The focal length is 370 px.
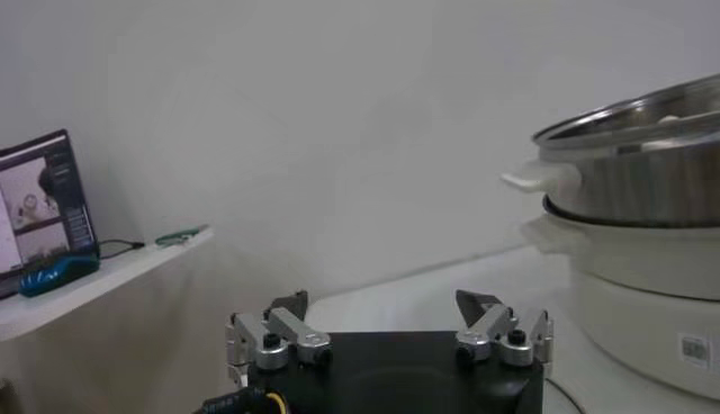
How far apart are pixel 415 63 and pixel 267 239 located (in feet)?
1.446

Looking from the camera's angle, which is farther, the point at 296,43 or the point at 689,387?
the point at 296,43

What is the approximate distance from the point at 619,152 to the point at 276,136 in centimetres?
57.4

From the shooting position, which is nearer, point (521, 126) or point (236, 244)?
point (521, 126)

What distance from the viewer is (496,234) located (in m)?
0.693

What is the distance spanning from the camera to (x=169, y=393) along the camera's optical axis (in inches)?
34.28

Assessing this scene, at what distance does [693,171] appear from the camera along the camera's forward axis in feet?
0.771

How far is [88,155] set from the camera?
0.767 metres

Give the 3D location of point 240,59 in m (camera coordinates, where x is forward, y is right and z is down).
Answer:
(0.687, -0.231, -0.282)

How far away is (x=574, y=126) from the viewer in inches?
17.25

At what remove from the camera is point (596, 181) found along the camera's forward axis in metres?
0.292

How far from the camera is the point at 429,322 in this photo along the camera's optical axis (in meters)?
0.529

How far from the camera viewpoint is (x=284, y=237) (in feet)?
2.456

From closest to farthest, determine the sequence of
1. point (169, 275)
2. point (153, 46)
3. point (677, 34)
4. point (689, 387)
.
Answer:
point (689, 387) → point (677, 34) → point (153, 46) → point (169, 275)

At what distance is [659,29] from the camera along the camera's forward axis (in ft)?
1.937

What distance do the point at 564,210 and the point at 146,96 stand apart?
75.9 cm

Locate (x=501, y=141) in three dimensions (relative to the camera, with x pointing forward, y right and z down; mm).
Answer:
(657, 245, -123)

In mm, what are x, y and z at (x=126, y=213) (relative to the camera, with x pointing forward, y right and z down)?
(783, -506, 6)

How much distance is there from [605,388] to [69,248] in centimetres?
85.9

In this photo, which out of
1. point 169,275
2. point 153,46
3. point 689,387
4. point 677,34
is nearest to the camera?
point 689,387

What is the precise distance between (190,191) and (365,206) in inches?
14.19

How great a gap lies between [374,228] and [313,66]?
321 mm
